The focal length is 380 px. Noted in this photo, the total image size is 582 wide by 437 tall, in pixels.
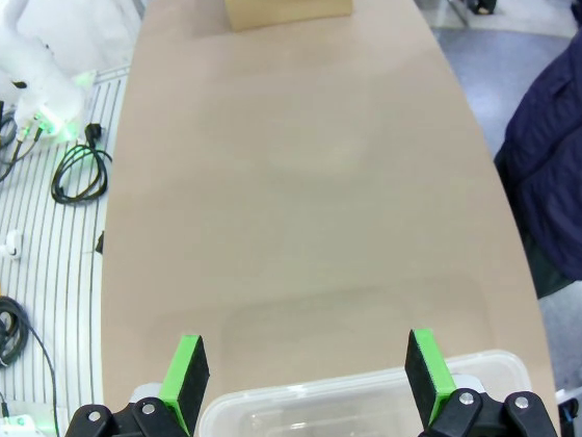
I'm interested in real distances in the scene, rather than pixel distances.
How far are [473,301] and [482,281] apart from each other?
31mm

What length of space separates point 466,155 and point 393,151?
0.114 meters

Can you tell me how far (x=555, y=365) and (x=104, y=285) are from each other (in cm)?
151.6

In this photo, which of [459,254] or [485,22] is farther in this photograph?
[485,22]

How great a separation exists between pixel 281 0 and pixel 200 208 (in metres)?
0.422

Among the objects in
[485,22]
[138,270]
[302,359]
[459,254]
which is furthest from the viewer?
[485,22]

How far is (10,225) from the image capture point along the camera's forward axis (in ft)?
2.357

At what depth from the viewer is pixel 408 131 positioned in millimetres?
552

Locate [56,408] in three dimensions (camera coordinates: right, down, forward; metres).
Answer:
(-0.438, 0.344, 0.544)

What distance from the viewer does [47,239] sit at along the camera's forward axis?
27.18 inches

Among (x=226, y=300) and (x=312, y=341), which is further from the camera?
(x=226, y=300)

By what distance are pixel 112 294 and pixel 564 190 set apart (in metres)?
0.711

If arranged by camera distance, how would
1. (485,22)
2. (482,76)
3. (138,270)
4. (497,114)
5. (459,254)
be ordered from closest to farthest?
1. (459,254)
2. (138,270)
3. (497,114)
4. (482,76)
5. (485,22)

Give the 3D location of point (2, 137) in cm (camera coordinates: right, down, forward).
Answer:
(-79.5, -23.1, 81.4)

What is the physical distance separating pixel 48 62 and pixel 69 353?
0.623 meters

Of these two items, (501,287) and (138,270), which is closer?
(501,287)

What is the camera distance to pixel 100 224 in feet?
2.261

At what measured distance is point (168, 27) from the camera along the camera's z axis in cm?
72.2

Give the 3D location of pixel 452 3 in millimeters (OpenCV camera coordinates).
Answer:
(1036, -1411, 2039)

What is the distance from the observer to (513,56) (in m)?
1.822

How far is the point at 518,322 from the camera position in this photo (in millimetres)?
419

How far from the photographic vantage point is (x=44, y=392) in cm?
55.5

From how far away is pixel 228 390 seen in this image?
42.4 centimetres
